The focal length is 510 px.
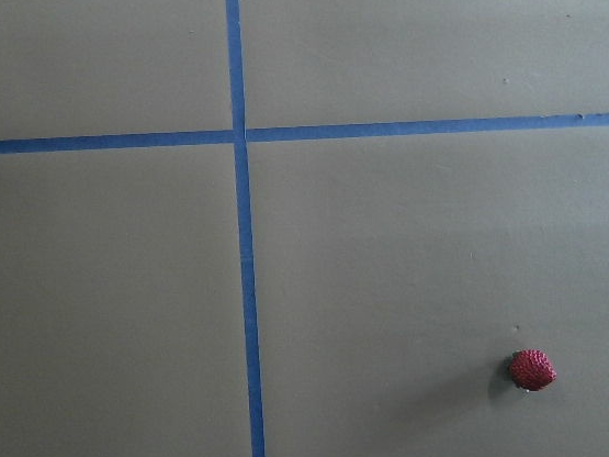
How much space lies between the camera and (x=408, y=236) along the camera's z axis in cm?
38.7

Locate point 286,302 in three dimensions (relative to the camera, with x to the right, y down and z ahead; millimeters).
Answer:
(-13, 56, 381)

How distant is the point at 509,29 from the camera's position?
1.293 ft

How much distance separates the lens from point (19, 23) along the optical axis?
372 millimetres

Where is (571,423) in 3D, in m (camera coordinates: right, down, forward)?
(0.208, 0.152, 0.393)

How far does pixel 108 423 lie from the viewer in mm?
370

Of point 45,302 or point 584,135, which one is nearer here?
point 45,302

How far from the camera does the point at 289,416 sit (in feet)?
1.245

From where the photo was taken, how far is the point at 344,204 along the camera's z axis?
385 millimetres

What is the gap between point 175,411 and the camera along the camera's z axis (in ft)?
1.225

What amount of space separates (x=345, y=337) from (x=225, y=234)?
0.119 m

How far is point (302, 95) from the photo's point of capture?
384 mm

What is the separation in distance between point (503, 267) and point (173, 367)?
260mm

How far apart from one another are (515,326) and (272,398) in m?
0.193

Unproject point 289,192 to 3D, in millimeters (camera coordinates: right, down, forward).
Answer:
(-11, -27, 382)

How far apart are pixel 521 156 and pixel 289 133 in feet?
0.587

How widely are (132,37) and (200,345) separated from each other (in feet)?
0.757

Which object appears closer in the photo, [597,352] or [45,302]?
[45,302]

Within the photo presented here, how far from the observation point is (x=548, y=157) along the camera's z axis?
39.5 cm

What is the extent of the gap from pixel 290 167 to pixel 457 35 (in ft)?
0.529
